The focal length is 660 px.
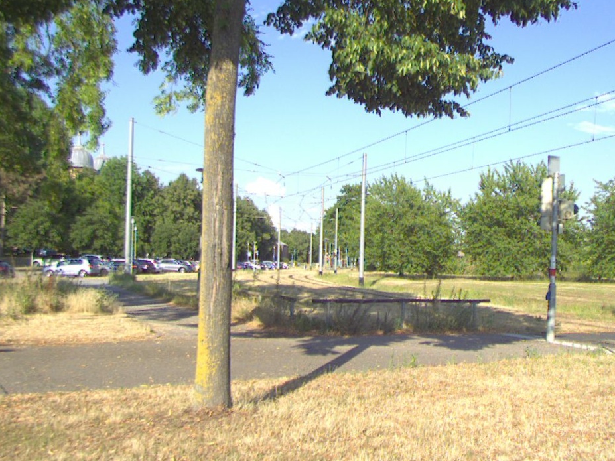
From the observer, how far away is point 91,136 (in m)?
11.4

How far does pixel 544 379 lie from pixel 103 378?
5.40 metres

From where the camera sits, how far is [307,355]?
10.2m

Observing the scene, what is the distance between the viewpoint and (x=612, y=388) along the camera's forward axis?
24.3 ft

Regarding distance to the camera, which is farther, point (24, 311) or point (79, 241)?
point (79, 241)

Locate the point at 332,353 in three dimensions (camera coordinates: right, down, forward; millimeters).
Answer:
(418, 1912, 10472)

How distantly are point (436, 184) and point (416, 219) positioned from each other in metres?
5.92

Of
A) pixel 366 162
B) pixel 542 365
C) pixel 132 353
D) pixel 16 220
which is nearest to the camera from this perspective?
pixel 542 365

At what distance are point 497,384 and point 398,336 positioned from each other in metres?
5.37

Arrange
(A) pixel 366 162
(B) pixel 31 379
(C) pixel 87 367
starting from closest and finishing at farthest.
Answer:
(B) pixel 31 379 → (C) pixel 87 367 → (A) pixel 366 162

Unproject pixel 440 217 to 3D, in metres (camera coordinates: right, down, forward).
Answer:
(10.81, -1.01, 52.72)

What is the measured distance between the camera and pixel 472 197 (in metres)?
52.2

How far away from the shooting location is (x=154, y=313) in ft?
54.7

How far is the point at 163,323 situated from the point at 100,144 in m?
4.00

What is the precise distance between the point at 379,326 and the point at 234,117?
9.18 m

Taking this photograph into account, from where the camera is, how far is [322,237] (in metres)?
66.5

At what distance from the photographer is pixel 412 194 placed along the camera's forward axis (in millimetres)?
55094

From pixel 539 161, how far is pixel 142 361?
4969cm

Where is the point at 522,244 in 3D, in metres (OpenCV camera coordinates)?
(16.89, 1.06, 50.40)

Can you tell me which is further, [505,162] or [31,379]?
[505,162]

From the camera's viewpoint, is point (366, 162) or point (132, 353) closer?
point (132, 353)

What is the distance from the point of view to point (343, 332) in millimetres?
13431

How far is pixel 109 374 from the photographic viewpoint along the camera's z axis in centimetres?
812
